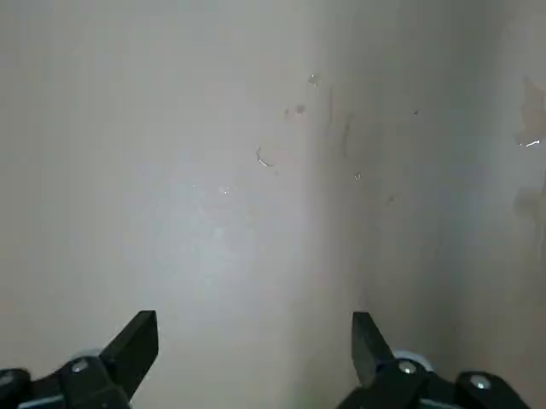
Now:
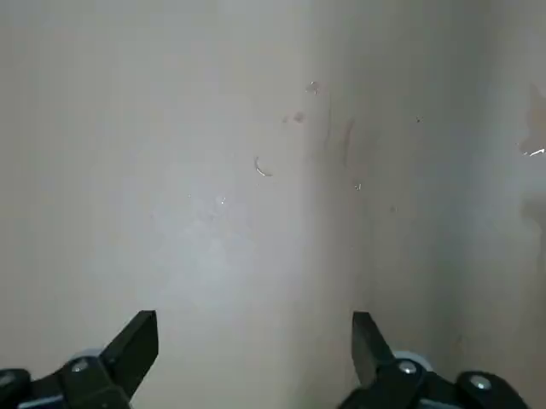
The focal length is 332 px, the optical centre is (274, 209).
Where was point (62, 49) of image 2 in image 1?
[69, 44]
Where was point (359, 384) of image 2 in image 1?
on the gripper
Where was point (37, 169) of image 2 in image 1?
[45, 161]
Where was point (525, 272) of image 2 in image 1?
[523, 262]
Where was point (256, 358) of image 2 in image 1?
[257, 347]
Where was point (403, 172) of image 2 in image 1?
[402, 164]
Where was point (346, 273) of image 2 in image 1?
[346, 264]
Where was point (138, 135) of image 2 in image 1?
[143, 127]
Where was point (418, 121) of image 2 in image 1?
[417, 114]
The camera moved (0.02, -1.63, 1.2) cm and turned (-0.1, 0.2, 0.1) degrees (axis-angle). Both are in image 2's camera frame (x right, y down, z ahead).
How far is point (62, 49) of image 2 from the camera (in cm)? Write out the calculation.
In image 1: (69, 44)
Lens distortion: small
With the camera's turn undone = (69, 44) rotated by (0.1, -0.2, -0.1) degrees = (67, 43)
Shift in y = 43 - 49 = -6 px, too small to triangulate
Depth by eye: about 52.1 cm
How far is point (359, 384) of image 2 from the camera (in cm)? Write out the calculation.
In image 1: it moves with the camera, so can't triangulate
Depth by eye: about 61.0 cm
